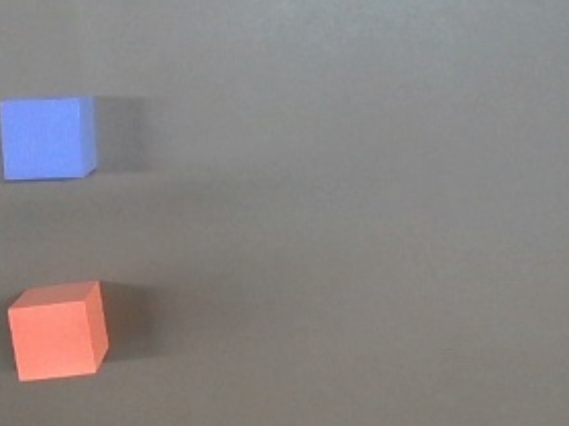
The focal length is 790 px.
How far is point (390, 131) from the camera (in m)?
0.66
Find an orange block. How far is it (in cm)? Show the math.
Pixel: (60, 321)
Edge pixels: (12, 337), (105, 325)
Size in the image = sqrt((105 - 12)^2 + (337 - 325)^2) = 94 px
Real size ≈ 7.4 cm
Distance = focal length * real size / size in the image = 790 * 7.4 / 94 = 62.2 cm
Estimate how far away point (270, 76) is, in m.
0.65
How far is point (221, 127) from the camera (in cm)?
65.5
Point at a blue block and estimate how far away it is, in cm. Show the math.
Pixel: (49, 141)
Edge pixels: (46, 98), (50, 178)
Size in the image = sqrt((50 - 46)^2 + (178 - 98)^2) = 80 px
Real size ≈ 6.0 cm
Distance = focal length * real size / size in the image = 790 * 6.0 / 80 = 59.2 cm
